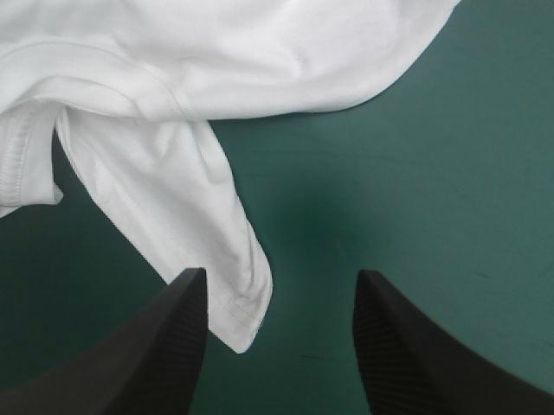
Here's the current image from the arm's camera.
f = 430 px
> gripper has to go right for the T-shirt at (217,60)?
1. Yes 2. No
2. No
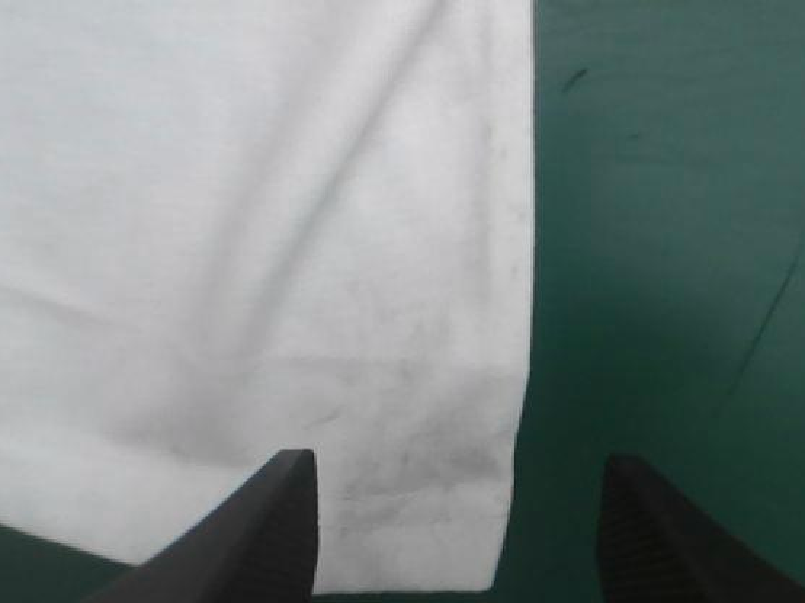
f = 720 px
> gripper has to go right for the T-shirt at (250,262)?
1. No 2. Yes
1. No
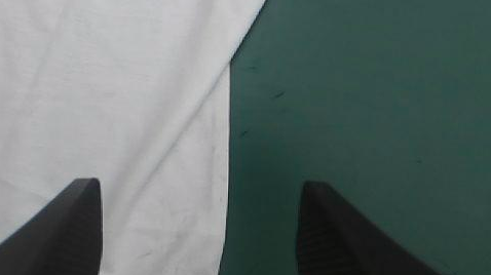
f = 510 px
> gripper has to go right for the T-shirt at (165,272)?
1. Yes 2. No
2. No
